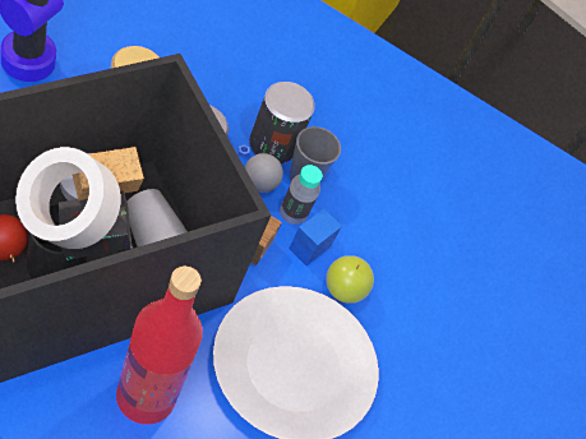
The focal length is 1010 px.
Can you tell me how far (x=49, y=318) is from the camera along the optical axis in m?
1.136

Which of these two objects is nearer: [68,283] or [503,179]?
[68,283]

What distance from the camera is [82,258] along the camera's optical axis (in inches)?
50.13

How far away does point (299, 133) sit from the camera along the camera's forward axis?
1.451 meters

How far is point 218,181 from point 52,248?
0.820ft

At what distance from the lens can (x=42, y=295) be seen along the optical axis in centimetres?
108.2

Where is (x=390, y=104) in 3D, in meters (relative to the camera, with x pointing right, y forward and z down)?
(0.157, 1.642, -0.187)

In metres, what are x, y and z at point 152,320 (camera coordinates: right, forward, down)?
(-0.150, 1.076, 0.109)

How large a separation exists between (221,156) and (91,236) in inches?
7.55

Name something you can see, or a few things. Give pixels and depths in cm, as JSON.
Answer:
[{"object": "cup", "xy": [314, 148], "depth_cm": 149.5}, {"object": "bottle", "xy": [161, 351], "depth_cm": 108.3}]

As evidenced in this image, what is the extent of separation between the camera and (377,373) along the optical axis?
1.342 metres

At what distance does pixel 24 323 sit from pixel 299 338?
39.3 cm

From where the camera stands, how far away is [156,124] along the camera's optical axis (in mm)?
1381

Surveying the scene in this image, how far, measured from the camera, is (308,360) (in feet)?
4.408

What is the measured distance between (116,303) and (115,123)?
0.269m

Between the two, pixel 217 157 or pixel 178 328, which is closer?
pixel 178 328

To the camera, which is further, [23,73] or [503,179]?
[503,179]

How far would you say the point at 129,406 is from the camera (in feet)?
3.977
